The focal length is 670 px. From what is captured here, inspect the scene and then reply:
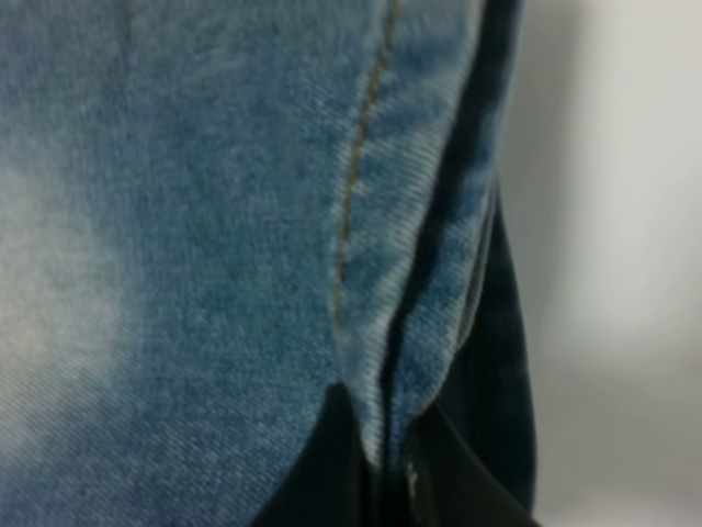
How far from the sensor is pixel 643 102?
0.175 m

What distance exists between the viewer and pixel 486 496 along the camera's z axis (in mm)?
85

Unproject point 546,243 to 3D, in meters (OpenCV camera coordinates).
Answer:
(0.054, -0.006, 0.186)

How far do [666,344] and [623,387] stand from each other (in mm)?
18

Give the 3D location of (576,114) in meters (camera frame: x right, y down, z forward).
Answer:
(0.058, -0.039, 0.176)

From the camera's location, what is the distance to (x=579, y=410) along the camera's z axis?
20.3 centimetres

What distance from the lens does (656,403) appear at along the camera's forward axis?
0.666 feet

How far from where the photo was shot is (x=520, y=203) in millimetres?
183

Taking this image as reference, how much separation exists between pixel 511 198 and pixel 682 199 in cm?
4.7

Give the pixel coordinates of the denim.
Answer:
(221, 220)

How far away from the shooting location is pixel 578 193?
0.598 feet

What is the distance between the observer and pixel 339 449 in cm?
9.0

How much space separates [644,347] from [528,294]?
39mm

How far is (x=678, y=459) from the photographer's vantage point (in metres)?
0.209

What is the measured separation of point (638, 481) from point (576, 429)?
0.094ft
